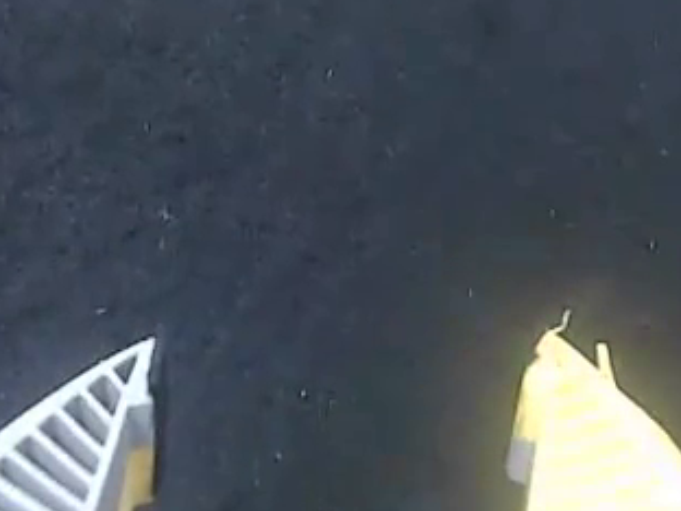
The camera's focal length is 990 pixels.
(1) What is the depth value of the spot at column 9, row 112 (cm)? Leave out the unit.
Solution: 20.9
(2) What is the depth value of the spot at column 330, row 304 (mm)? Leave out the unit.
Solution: 206
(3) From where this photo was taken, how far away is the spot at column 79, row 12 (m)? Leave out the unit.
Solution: 0.228
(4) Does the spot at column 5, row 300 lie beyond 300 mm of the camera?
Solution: no
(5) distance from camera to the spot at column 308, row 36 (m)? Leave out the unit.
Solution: 0.243
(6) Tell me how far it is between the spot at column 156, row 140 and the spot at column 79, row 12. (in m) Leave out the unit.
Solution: 0.040
